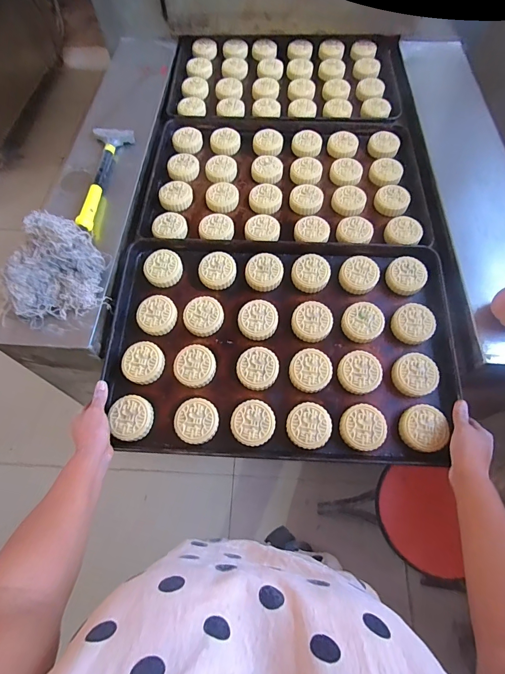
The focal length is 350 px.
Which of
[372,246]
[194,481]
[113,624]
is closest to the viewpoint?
[113,624]

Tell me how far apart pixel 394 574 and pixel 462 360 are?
37.53 inches

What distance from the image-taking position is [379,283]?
2.259ft

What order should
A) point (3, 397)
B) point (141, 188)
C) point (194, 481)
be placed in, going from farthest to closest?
point (3, 397), point (194, 481), point (141, 188)

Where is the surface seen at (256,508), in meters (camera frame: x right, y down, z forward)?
(0.013, 0.635, 1.308)

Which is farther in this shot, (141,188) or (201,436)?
(141,188)

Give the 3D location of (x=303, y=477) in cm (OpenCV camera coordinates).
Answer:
(19.2, 52.9, 133.0)

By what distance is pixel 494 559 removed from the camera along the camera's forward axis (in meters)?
0.378

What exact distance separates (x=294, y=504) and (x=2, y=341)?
1.094m

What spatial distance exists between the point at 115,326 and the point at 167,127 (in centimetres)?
55.4

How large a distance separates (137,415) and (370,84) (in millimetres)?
1012

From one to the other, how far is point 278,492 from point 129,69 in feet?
4.677

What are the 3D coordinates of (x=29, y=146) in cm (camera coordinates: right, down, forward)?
(-142.0, -121.7, 225.7)

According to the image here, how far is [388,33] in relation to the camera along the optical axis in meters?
1.037

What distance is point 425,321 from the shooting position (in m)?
0.625

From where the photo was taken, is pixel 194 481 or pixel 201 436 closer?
pixel 201 436

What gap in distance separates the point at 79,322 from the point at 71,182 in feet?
1.218

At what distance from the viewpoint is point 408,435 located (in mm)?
564

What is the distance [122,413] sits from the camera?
58.3 centimetres

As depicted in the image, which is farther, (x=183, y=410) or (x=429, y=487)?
(x=429, y=487)

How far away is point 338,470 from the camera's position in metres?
1.299

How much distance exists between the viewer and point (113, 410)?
0.585 meters

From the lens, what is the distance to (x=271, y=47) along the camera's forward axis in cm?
103.6
